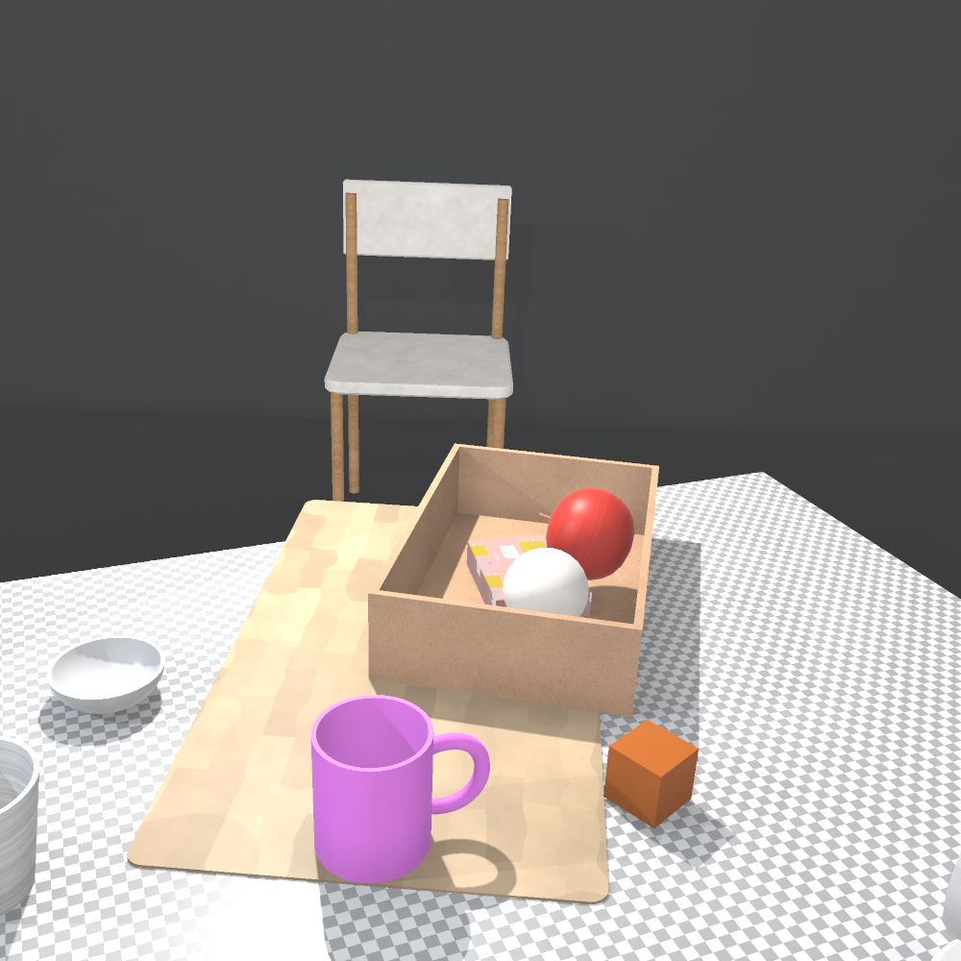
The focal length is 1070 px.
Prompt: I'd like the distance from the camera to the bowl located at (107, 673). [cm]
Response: Looks like 80.3 cm.

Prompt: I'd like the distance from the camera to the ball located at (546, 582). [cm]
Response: Looks like 80.7 cm.

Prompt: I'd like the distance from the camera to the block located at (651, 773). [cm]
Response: Looks like 66.7 cm.

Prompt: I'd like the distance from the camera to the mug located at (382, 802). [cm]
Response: Looks like 60.5 cm.

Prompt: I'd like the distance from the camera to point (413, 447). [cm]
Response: Looks like 331.4 cm.

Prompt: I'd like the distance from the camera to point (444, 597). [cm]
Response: Looks like 92.5 cm.

